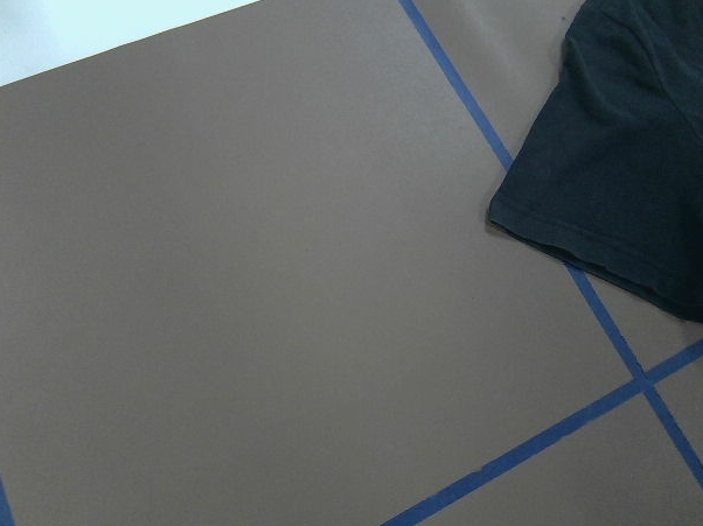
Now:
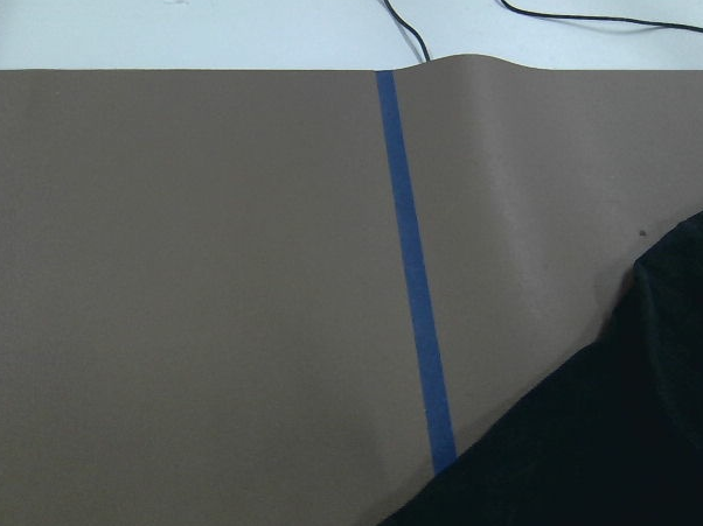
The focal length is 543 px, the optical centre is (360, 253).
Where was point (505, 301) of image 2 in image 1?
[506, 78]
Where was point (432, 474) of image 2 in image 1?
[504, 171]
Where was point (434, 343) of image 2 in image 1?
[480, 111]
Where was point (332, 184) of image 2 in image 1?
[386, 44]
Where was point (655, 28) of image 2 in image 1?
out of view
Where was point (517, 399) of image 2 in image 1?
[530, 125]
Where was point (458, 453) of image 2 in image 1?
[512, 158]
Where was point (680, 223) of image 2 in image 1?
[582, 5]
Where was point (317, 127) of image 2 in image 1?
[359, 11]
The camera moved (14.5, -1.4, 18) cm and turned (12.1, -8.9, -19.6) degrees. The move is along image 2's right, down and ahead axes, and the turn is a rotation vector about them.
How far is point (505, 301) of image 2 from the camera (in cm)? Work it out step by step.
Match in image 1: (506, 78)
Lens distortion: small
With the camera's turn undone = (506, 78) rotated by (-12.1, 8.9, 19.6) degrees = (626, 264)
Disparity in x = 626 - 505 = 121 px
Pixels from centre = 626 - 360 = 266 px
Depth = (focal length * move right - pixels from centre * move ahead) / disparity = (543 * 14.5 - 266 * 18) / 121 = (7873.5 - 4788) / 121 = 3085.5 / 121 = 25.5 cm
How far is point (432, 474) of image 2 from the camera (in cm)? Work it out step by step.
Match in image 1: (504, 171)
Lens distortion: small
With the camera's turn undone = (504, 171) rotated by (-12.1, 8.9, 19.6) degrees = (598, 354)
Disparity in x = 598 - 432 = 166 px
Pixels from centre = 598 - 360 = 238 px
Depth = (focal length * move right - pixels from centre * move ahead) / disparity = (543 * 14.5 - 238 * 18) / 166 = (7873.5 - 4284) / 166 = 3589.5 / 166 = 21.6 cm
